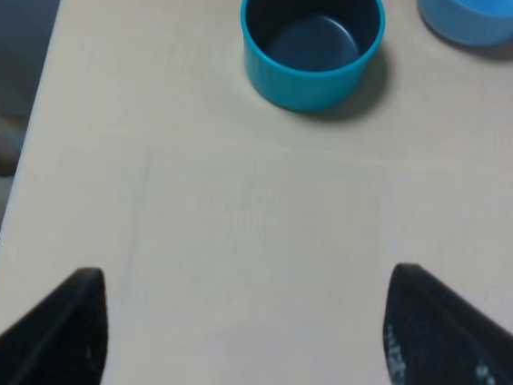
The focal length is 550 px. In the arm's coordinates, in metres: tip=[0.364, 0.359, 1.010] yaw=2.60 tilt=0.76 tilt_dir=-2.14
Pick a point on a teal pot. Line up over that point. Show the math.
Teal pot: pixel (312, 33)
Spot straight below the gripper: (222, 353)
Error right in the image ≈ 0.083 m
Error up in the image ≈ 0.268 m
Image right, in the arm's axes = (cos(yaw), sin(yaw)) = (cos(2.60), sin(2.60)) = (-0.857, 0.516)
Image up, in the arm's axes = (-sin(yaw), cos(yaw)) = (-0.516, -0.857)
Move = error right × image right + error up × image up = 0.083 × (-0.857, 0.516) + 0.268 × (-0.516, -0.857) = (-0.209, -0.187) m
New position = tip + move = (0.364, 0.359) + (-0.209, -0.187) = (0.155, 0.172) m
Distance to move = √((-0.209)² + (-0.187)²) = 0.280 m
Lined up to begin with (within 0.02 m)? 0.280 ≥ 0.02, so no
